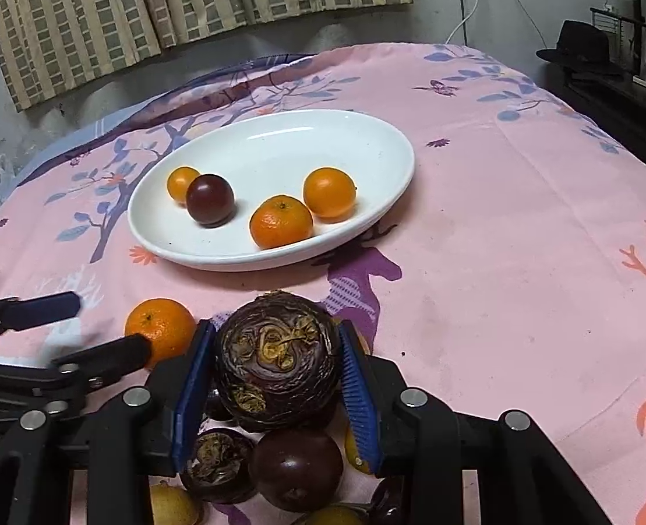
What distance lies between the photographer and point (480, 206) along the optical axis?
10.33 inches

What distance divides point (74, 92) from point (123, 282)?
1199 mm

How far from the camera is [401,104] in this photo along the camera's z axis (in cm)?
44.3

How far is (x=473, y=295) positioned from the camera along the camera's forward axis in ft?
0.678

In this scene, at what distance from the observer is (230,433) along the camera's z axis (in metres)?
0.150

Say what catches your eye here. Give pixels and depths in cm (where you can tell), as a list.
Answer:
- wrinkled passion fruit (278, 364): 10.8 cm
- plate (382, 198)

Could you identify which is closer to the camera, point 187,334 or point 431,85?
point 187,334

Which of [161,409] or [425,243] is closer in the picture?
[161,409]

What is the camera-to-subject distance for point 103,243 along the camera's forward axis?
11.98 inches

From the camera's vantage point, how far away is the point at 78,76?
0.898m

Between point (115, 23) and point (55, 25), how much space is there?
290 millimetres

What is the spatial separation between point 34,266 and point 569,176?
0.545 meters

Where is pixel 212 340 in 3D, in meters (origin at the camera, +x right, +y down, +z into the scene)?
(-0.036, 0.026, 0.113)

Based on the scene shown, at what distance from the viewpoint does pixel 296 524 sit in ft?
0.421

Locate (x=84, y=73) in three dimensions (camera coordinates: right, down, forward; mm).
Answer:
(-797, -641, 894)

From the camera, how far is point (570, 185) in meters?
0.258

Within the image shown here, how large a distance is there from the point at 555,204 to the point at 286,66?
50.7 cm

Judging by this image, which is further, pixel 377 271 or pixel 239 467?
pixel 377 271
